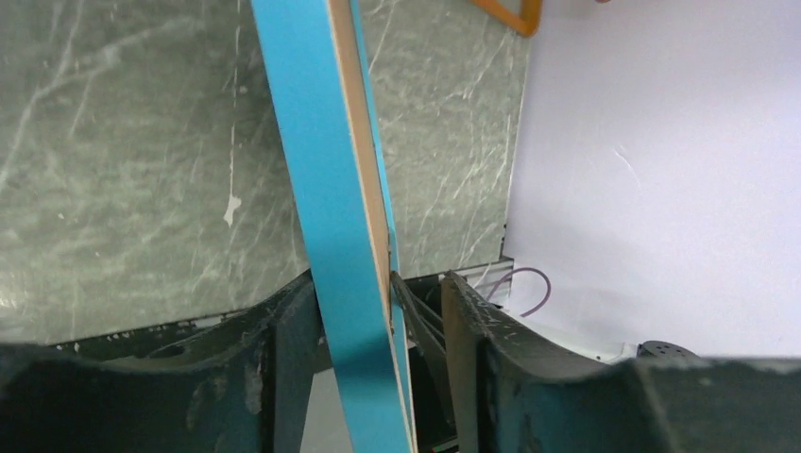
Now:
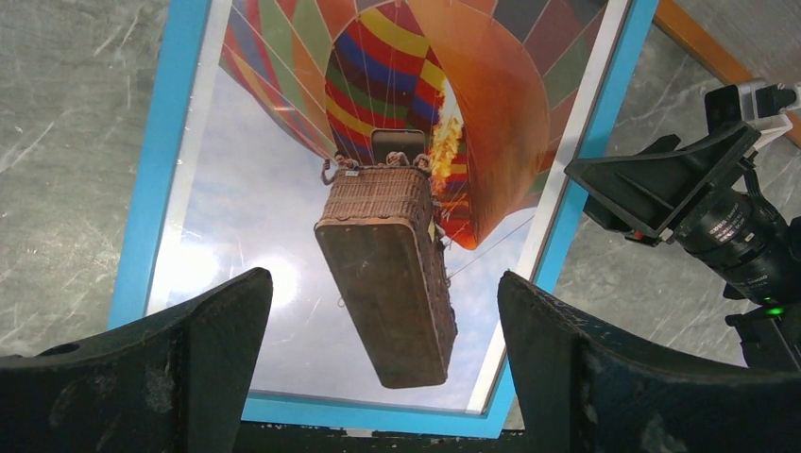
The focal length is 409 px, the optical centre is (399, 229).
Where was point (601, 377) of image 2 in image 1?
on the gripper
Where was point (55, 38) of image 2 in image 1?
out of view
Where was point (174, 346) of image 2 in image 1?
on the gripper
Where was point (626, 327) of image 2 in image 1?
[416, 187]
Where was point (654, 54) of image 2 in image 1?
out of view
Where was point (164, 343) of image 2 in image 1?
on the gripper
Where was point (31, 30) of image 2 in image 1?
out of view
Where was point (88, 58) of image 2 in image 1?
out of view
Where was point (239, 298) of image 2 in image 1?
on the gripper
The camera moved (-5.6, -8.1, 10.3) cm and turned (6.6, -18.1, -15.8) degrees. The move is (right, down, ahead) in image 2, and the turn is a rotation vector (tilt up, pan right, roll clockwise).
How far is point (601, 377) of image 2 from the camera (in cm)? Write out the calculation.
In image 1: it moves with the camera, so can't triangulate
Depth ≈ 7.3 cm
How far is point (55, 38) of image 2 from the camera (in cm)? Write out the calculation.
In image 1: out of view, so can't triangulate
Depth ≈ 24.0 cm
